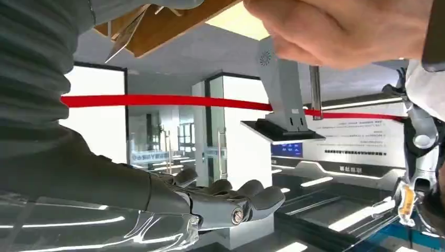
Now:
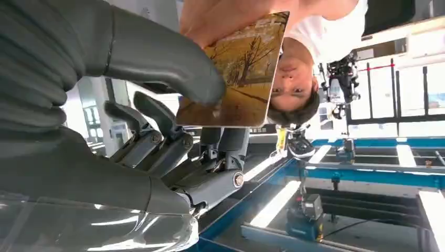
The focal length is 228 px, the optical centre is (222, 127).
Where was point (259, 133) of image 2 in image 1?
[353, 173]
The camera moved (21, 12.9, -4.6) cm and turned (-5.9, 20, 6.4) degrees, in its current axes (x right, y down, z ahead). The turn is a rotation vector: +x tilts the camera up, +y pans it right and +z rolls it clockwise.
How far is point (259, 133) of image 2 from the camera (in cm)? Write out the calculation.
Same point in image 1: (353, 173)
Lens distortion: small
Corrected for the turn = (353, 173) rotated by (5.9, -20, -6.4) degrees = (263, 136)
Disparity in x = 263 - 259 = 4 px, too small to triangulate
Depth ~ 922.4 cm
